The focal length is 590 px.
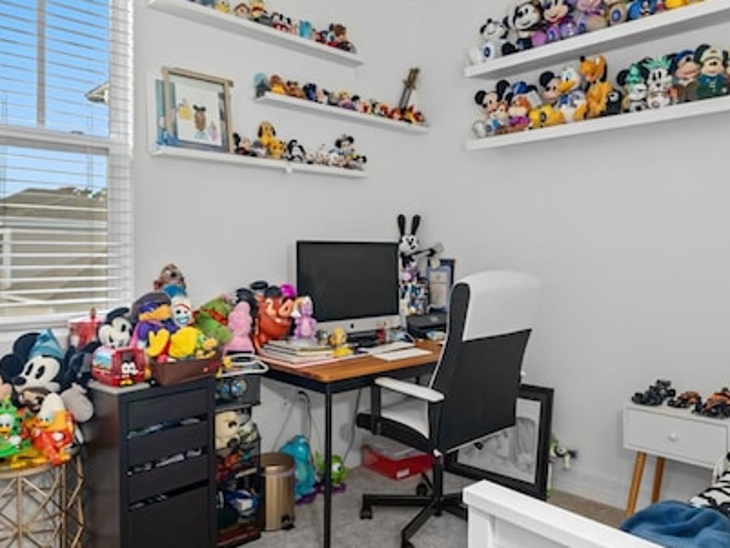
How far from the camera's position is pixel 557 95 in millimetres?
2731

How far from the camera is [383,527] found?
2494 mm

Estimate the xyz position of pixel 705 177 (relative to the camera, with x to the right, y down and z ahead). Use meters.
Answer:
(1.42, -0.40, 2.37)

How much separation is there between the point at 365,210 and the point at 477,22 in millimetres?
1203

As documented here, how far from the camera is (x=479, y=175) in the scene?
10.5 ft

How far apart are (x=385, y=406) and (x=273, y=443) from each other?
684 mm

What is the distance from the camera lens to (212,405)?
2.17m

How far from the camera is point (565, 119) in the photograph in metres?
2.69

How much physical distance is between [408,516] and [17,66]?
233 centimetres

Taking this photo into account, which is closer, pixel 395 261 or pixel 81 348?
pixel 81 348

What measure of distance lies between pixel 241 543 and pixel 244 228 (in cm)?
132

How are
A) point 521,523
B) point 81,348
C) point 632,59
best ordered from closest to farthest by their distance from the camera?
point 521,523
point 81,348
point 632,59

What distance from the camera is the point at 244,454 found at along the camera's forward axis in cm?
245

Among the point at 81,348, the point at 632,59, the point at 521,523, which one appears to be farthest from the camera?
the point at 632,59

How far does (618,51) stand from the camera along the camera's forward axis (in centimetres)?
260

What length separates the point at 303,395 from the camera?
9.94 feet

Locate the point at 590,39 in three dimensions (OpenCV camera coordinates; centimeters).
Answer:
(99, -103, 251)

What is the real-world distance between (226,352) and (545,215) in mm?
1655

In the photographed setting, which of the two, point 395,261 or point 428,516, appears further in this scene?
point 395,261

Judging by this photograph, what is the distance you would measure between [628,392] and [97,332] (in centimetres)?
222

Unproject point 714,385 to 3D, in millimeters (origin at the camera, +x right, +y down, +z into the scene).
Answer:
(1442, 457, 2377)

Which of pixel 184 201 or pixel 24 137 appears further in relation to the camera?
pixel 184 201

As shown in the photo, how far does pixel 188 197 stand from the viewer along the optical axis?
102 inches
